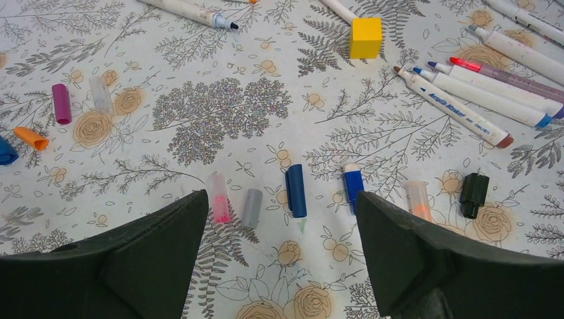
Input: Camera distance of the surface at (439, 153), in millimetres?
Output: 234 millimetres
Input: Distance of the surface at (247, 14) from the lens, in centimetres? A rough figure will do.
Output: 30 centimetres
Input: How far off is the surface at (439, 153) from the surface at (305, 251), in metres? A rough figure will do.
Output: 0.14 metres
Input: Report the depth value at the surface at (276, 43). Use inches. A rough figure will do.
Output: 11 inches
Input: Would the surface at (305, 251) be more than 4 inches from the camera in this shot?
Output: yes
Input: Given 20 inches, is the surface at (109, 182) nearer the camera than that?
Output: yes
